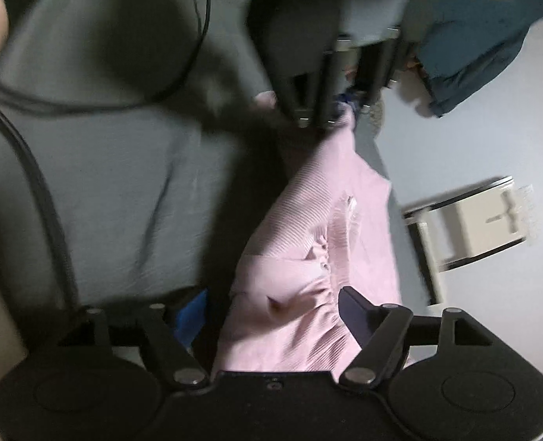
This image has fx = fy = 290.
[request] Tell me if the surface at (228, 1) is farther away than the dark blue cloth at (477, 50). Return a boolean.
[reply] False
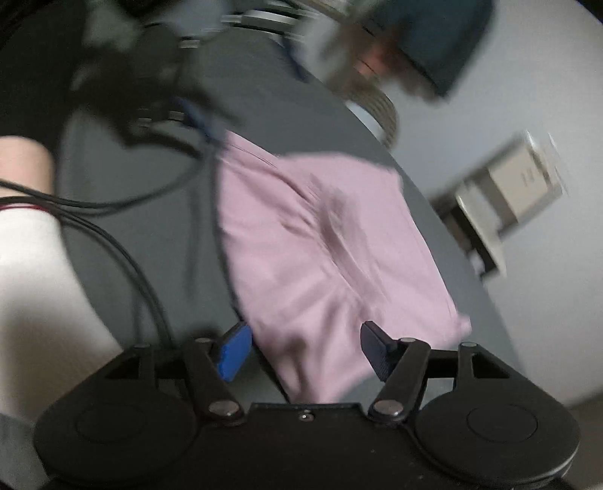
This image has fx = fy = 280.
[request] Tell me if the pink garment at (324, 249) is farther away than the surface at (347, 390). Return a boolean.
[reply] True
